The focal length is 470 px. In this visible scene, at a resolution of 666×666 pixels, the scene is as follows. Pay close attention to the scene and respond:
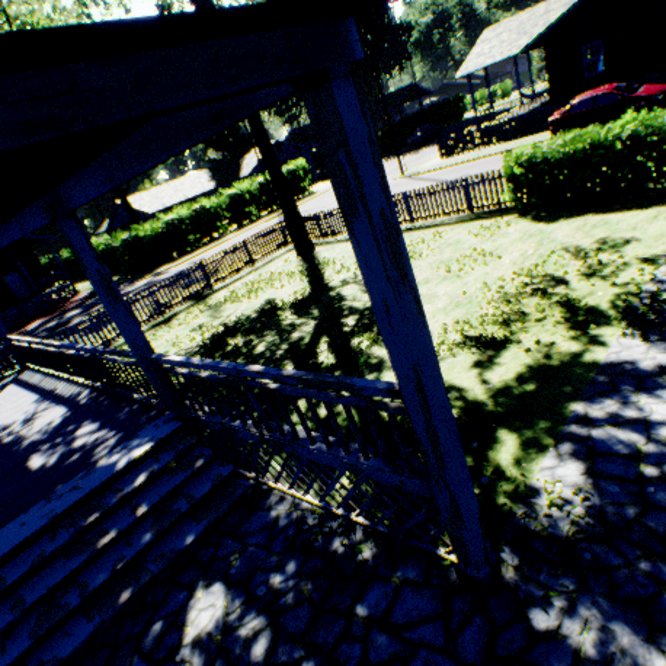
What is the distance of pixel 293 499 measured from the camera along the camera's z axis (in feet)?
19.8

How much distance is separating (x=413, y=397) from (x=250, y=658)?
304 centimetres

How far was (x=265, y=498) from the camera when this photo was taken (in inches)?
247

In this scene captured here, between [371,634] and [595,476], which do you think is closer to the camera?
[371,634]

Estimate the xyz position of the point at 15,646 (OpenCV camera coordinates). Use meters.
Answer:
(-3.34, 3.30, 4.67)

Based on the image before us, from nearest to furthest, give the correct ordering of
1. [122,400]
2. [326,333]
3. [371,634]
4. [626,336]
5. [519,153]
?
1. [371,634]
2. [626,336]
3. [122,400]
4. [326,333]
5. [519,153]

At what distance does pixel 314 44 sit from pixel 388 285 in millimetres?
1340

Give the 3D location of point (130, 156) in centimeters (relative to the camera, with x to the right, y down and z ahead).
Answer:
(-188, -161, 449)

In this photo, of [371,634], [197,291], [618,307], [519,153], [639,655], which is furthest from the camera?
[197,291]

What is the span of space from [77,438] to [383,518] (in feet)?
18.9

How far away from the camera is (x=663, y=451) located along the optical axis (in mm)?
4715

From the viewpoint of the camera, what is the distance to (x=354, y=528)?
513 cm

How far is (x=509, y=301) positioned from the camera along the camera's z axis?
921cm

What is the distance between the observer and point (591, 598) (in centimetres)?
363

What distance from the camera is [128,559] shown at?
5.32m

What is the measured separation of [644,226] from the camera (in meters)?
10.4

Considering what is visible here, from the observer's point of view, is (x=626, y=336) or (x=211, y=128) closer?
(x=211, y=128)

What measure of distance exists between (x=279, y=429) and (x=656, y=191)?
12.2 metres

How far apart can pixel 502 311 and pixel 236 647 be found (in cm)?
708

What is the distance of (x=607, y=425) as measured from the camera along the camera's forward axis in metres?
5.33

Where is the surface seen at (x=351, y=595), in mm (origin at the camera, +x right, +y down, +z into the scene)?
(181, 2618, 4417)

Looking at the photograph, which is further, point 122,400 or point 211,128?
point 122,400

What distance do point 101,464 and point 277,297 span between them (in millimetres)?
9865
